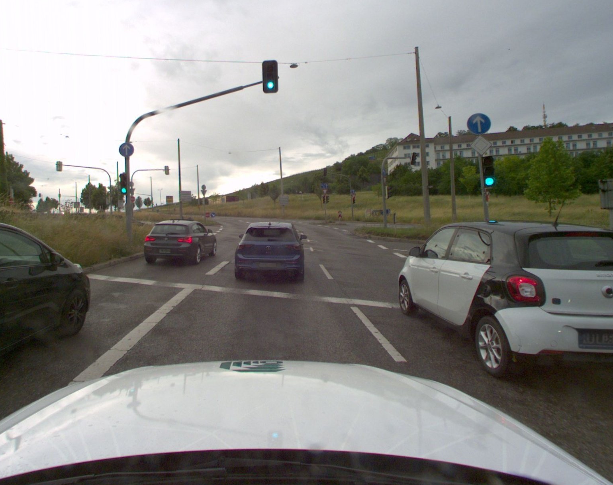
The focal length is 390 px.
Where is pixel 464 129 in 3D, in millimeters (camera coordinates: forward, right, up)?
(11218, 4219, 3083)

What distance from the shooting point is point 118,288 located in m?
7.92

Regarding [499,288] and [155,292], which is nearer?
[499,288]

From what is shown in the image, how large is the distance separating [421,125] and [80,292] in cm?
2501

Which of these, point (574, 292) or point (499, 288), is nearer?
point (574, 292)

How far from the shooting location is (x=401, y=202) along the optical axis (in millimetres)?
71210

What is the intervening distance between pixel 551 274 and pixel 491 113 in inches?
336

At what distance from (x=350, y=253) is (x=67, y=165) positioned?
105ft

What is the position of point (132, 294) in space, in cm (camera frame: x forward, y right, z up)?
(740, -353, -104)

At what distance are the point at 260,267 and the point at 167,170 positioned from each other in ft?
122

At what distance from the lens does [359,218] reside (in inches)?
2031

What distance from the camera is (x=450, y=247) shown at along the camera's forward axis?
17.7ft

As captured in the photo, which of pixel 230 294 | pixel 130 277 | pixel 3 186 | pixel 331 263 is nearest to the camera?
pixel 230 294

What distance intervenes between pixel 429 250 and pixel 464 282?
1211 millimetres

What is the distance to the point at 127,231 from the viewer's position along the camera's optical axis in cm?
1576

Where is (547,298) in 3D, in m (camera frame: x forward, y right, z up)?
(3.84, 2.07, -0.47)

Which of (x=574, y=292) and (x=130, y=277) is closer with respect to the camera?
(x=574, y=292)

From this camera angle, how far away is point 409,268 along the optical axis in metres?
6.50

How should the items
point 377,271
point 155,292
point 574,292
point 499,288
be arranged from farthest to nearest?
point 377,271 → point 155,292 → point 499,288 → point 574,292

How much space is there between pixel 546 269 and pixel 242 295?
20.1 ft

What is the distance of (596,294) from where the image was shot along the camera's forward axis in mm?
3894

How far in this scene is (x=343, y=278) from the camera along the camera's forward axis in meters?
10.3

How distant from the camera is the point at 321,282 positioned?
372 inches
